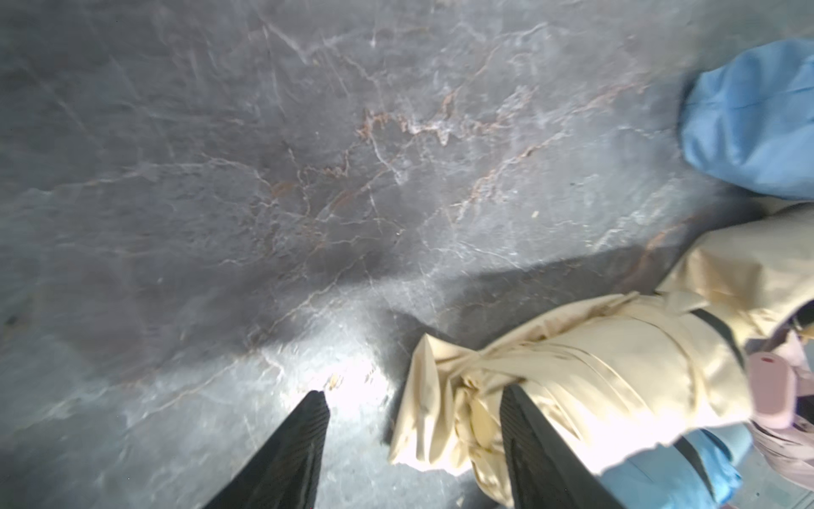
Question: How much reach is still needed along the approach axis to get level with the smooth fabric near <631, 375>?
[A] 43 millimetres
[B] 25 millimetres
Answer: B

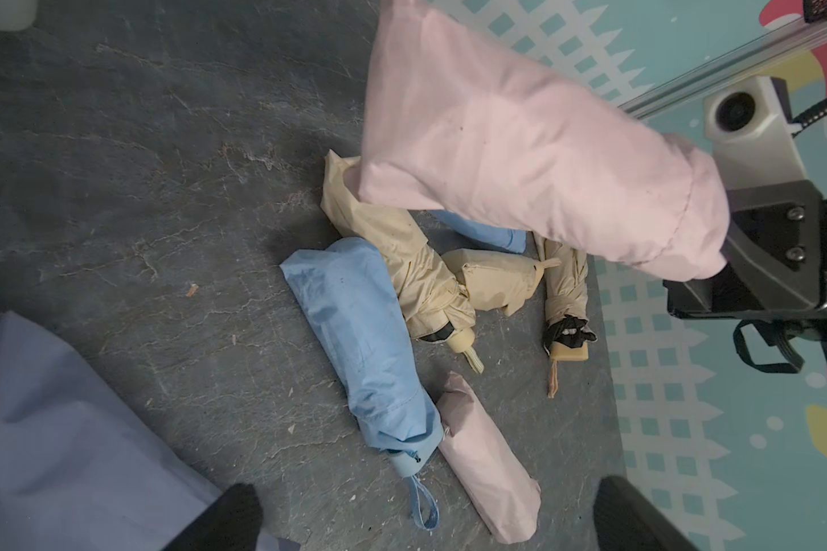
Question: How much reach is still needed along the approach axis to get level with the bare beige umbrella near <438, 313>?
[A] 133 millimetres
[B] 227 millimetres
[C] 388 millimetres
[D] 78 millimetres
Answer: B

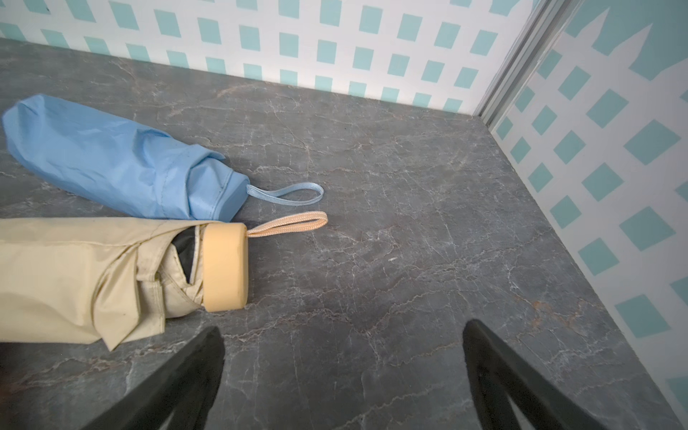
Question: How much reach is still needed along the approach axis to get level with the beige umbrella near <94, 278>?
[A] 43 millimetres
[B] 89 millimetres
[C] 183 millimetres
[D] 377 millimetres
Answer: A

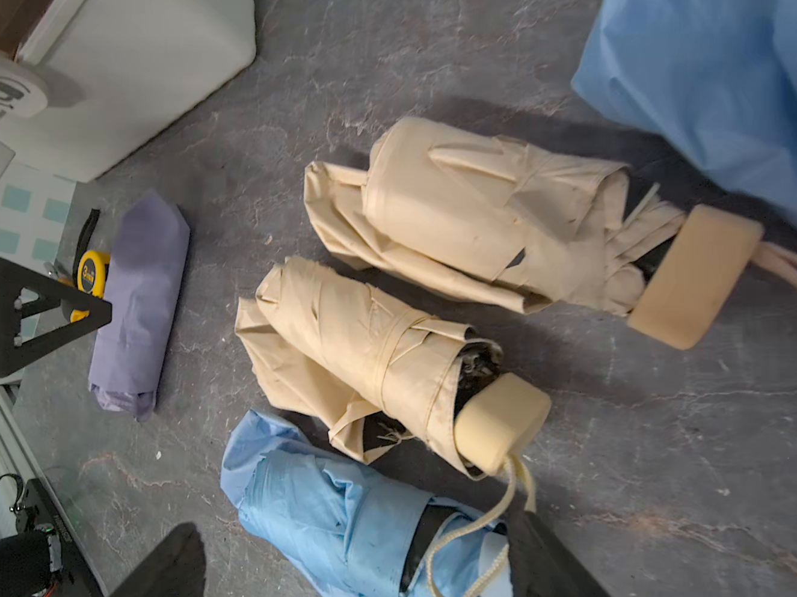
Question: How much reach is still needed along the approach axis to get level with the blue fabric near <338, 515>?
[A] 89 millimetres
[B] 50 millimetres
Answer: A

